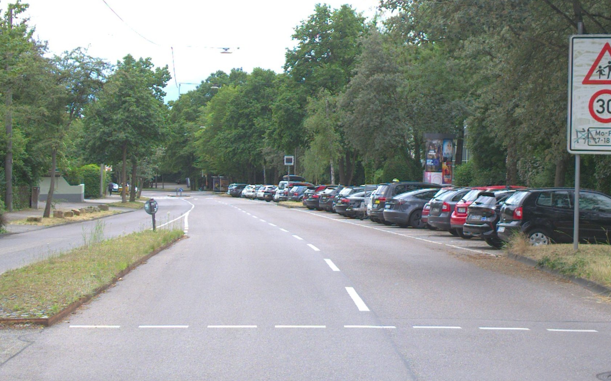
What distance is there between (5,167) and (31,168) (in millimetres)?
5306

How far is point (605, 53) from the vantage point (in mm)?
21080

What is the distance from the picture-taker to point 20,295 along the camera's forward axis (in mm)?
14676

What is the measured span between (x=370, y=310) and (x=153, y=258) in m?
8.57

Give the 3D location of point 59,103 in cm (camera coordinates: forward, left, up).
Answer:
(4728, 933, 328)

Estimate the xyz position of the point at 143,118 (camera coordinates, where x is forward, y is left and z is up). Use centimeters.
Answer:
(7922, 1029, 458)

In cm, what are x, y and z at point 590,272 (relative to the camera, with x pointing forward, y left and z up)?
(1869, -425, -122)

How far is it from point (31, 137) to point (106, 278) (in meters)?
40.3

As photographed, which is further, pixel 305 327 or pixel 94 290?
pixel 94 290

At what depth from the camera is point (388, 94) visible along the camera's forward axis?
66.1 metres

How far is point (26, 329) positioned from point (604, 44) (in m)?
12.2

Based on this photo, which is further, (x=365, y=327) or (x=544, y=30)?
(x=544, y=30)

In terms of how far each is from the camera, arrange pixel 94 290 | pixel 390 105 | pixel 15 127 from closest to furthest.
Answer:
pixel 94 290
pixel 15 127
pixel 390 105

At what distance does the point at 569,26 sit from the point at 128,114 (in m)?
56.5

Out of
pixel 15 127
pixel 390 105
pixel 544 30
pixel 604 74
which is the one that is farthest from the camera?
pixel 390 105

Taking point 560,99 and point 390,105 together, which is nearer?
point 560,99

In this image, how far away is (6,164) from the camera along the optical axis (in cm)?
5547

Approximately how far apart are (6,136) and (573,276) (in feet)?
131

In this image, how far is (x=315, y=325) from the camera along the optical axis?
13137 mm

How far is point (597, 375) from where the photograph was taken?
9969mm

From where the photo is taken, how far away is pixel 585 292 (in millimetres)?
17582

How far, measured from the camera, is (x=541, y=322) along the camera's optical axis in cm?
1410

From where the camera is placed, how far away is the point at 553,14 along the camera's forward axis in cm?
2424
